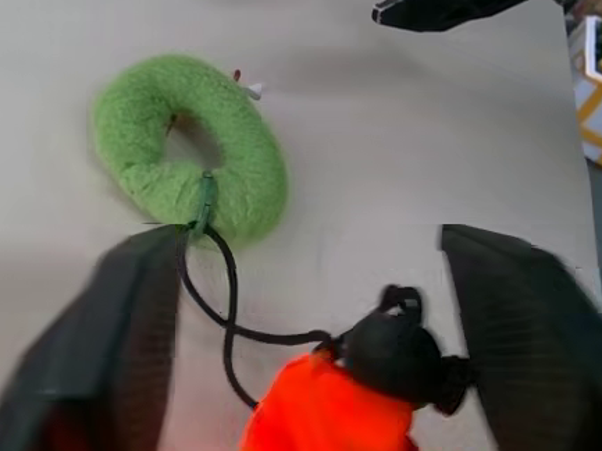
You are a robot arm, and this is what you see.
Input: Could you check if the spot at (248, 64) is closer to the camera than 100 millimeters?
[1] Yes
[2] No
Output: 2
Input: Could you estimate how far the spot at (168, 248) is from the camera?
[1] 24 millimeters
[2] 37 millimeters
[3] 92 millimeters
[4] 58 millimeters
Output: 3
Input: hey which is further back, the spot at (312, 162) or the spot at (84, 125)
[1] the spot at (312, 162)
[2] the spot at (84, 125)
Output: 1
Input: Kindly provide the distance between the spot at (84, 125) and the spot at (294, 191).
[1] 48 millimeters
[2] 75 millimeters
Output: 2
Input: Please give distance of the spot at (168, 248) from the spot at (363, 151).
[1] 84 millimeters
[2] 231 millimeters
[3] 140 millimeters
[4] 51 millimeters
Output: 3
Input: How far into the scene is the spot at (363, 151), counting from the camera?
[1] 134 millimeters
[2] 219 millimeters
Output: 2
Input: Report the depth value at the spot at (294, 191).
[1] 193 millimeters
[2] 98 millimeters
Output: 1
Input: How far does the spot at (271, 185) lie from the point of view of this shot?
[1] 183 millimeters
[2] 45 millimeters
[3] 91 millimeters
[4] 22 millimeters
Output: 1
